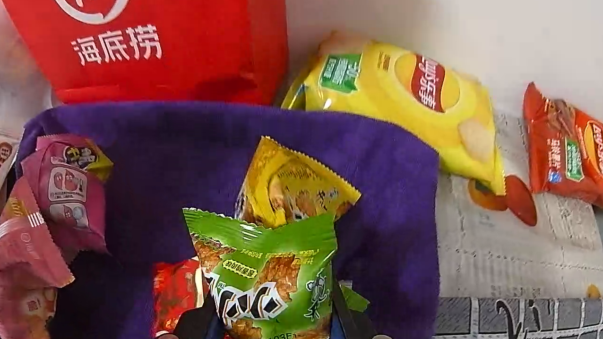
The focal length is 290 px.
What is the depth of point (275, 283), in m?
0.088
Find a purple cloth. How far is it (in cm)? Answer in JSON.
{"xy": [176, 156], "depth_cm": 20.9}
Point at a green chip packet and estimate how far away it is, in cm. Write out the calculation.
Pixel: (268, 280)
Opposite edges: (217, 312), (331, 276)
Span in the image = sqrt((331 - 217)^2 + (312 - 276)^2) = 120 px
Physical span ≈ 4.0 cm
Depth = focal length * physical span / span in the image = 290 * 4.0 / 120 = 9.7 cm
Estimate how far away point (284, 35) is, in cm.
23.0
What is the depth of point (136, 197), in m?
0.195
